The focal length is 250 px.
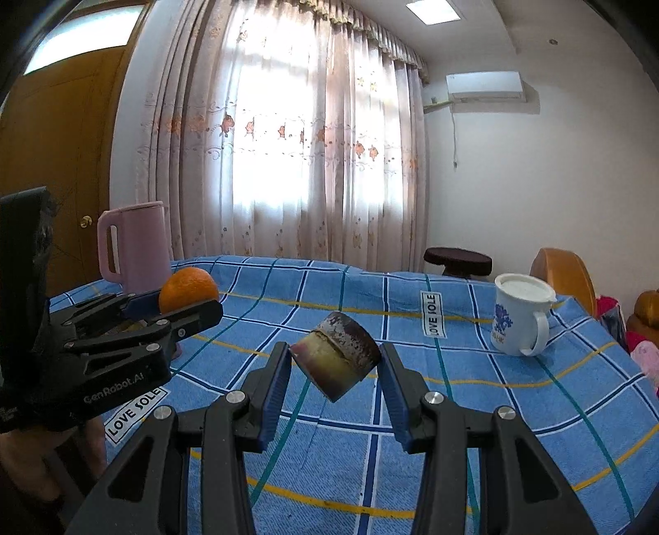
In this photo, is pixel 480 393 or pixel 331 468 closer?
pixel 331 468

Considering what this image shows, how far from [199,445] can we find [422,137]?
264.7 centimetres

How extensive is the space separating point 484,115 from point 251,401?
2.781 m

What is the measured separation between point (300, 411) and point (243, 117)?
1.355 meters

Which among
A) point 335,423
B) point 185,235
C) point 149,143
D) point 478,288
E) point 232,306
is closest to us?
point 335,423

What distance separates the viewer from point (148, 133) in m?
0.735

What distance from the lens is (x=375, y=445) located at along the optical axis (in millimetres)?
173

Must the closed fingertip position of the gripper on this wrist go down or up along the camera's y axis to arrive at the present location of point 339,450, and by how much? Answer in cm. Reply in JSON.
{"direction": "down", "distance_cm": 9.7}

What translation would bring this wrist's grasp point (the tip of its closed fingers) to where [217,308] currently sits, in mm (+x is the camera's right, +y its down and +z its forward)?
(-77, -20, 27)

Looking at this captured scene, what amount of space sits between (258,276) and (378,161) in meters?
1.713

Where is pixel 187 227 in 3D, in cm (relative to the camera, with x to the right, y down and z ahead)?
(-68.7, -26.4, 104.2)

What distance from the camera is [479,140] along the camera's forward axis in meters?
1.848

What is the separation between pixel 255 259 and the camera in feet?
1.765

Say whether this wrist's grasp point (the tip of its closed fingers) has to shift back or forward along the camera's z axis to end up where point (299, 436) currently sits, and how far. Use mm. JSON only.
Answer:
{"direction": "forward", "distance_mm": 55}

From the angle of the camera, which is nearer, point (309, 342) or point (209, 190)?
point (309, 342)

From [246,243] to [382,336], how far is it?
109.9 cm

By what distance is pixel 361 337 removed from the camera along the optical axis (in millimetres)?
104

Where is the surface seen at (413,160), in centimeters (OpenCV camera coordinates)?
(75.8, -114.1, 207.3)

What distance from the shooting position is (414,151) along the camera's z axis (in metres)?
2.057

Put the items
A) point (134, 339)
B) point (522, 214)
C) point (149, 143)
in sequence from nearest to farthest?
1. point (134, 339)
2. point (149, 143)
3. point (522, 214)

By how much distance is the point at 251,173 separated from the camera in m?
1.194

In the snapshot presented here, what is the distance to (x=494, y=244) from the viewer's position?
79.04 inches

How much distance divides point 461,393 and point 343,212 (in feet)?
5.094

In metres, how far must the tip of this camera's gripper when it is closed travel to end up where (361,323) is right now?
0.263

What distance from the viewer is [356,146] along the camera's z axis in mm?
1608

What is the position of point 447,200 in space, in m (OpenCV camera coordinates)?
(1.161, -0.834, 2.257)

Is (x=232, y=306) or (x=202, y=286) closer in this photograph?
(x=202, y=286)
